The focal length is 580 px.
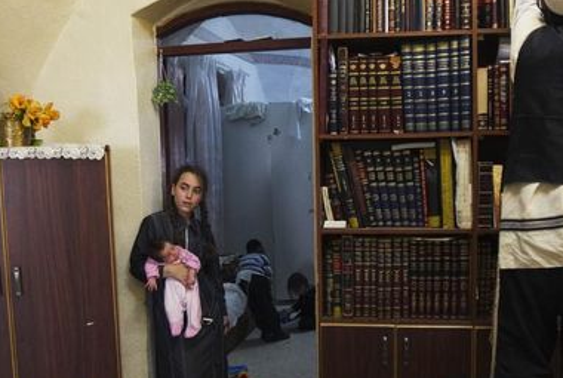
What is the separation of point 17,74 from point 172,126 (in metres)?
0.76

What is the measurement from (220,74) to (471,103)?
3.44 m

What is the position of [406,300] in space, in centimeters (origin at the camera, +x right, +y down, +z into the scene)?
(48, 43, 221)

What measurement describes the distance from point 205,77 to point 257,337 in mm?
2120

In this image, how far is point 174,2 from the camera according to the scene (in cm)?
266

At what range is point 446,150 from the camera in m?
2.16

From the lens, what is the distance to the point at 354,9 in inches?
85.4

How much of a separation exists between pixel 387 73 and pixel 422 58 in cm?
14

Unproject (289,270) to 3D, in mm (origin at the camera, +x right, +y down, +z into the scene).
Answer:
(77, 789, 5584)

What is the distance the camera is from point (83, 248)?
2310 mm

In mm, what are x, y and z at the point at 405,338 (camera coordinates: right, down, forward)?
(457, 554, 2130)

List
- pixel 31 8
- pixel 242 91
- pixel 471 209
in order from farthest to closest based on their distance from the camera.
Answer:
1. pixel 242 91
2. pixel 31 8
3. pixel 471 209

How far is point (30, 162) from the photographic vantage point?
2.24 meters

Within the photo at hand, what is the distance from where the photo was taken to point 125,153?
8.64 ft

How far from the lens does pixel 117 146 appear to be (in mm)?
2634

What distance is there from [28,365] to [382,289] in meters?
1.43

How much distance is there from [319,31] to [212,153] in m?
2.82

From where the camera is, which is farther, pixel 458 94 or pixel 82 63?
pixel 82 63

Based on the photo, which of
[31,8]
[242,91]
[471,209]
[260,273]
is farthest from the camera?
[242,91]

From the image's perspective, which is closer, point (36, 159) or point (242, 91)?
point (36, 159)

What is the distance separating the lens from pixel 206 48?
2773 mm

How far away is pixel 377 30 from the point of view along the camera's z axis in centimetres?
217

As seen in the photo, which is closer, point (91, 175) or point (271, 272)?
point (91, 175)
